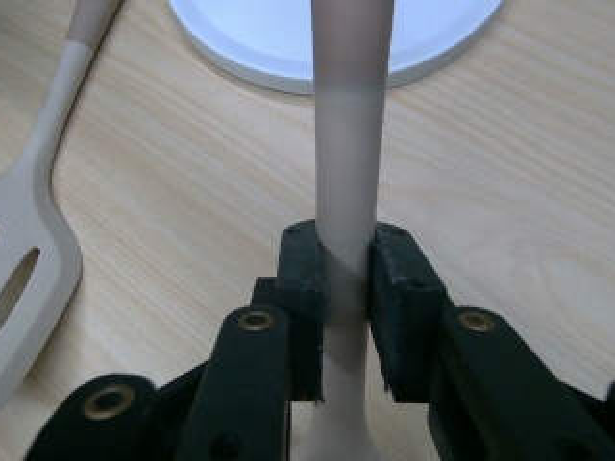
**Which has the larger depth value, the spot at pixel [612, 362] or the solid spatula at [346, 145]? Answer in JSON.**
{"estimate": "spot at pixel [612, 362]"}

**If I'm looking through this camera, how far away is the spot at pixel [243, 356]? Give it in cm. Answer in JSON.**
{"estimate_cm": 6.1}

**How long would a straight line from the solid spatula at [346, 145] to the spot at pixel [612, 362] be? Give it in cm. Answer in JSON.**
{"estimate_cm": 17.1}

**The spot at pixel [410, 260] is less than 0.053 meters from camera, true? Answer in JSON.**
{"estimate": false}

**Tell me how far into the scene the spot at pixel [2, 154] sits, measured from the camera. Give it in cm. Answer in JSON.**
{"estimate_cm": 22.5}

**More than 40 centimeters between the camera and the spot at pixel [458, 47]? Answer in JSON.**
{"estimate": false}

